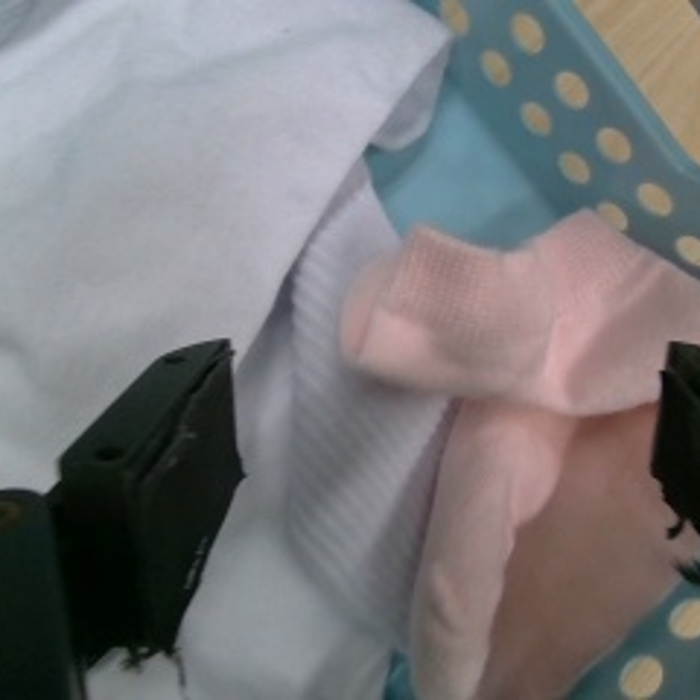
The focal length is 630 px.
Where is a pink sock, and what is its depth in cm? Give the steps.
Position in the image: (529, 328)
Edge pixels: (544, 234), (629, 630)
Size in pixels = sqrt((629 - 544)^2 + (630 - 234)^2) = 405 px
Actual size: about 8.6 cm
Distance from the camera = focal length * actual size / size in pixels = 630 * 8.6 / 405 = 13.4 cm
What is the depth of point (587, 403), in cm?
13.9
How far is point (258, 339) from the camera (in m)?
0.143
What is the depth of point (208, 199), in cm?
12.4
